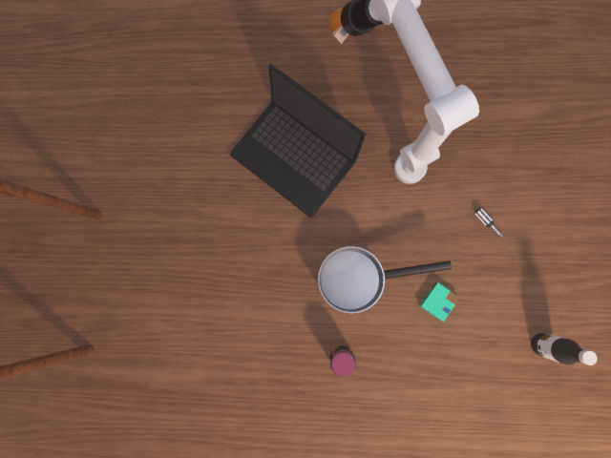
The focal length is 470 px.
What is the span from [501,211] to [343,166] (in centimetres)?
45.3

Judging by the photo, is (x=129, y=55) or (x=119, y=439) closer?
(x=119, y=439)

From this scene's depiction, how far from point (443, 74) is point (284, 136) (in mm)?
568

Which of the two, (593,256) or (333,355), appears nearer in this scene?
(333,355)

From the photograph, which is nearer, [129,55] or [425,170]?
[425,170]

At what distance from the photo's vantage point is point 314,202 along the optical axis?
1310mm

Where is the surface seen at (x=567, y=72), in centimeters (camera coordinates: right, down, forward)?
(74.2, -44.5, 132.5)

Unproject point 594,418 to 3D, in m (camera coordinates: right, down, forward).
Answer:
(0.749, 0.491, 1.214)

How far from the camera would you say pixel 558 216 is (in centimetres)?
127.9

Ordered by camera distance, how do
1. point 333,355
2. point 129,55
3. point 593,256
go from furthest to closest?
point 129,55
point 593,256
point 333,355

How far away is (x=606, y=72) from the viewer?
1319mm

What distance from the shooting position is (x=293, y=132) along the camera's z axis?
1336mm

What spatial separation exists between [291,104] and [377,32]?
13.98 inches

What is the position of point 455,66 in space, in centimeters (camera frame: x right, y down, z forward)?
(43.2, -46.8, 134.5)

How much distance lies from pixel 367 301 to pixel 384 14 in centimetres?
71.1

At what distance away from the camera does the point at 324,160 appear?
1.321m

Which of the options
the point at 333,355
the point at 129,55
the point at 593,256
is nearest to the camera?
the point at 333,355

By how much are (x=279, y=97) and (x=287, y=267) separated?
0.472 m

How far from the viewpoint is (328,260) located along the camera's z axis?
129.6 cm

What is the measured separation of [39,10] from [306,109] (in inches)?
36.23

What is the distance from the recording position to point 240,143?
1.342 m

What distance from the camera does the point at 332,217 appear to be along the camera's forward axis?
51.73 inches

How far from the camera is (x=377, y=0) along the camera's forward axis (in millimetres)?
954
